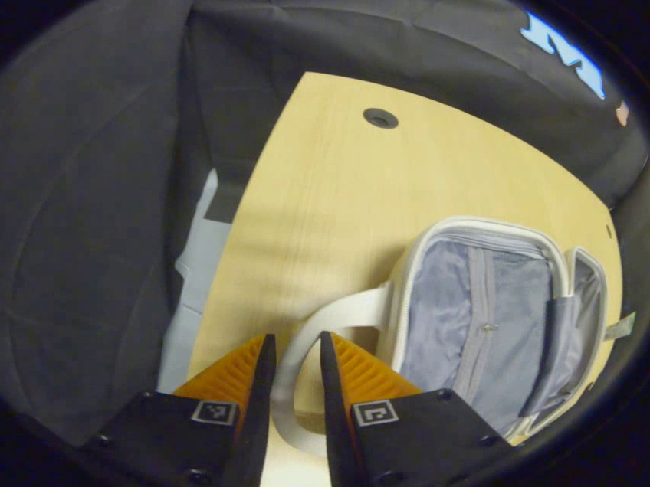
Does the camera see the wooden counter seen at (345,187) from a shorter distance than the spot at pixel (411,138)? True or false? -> true
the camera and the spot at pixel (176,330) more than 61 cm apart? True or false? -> true
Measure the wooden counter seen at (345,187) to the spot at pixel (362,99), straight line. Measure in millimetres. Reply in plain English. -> The distance of the wooden counter seen at (345,187) from the spot at pixel (362,99) is about 288 mm.
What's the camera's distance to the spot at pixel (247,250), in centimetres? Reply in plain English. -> In this image, the depth of the spot at pixel (247,250) is roughly 26.6 cm.
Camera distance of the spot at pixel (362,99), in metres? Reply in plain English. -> Along the camera's viewing axis, the spot at pixel (362,99) is 0.432 m out.
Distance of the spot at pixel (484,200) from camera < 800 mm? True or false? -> true
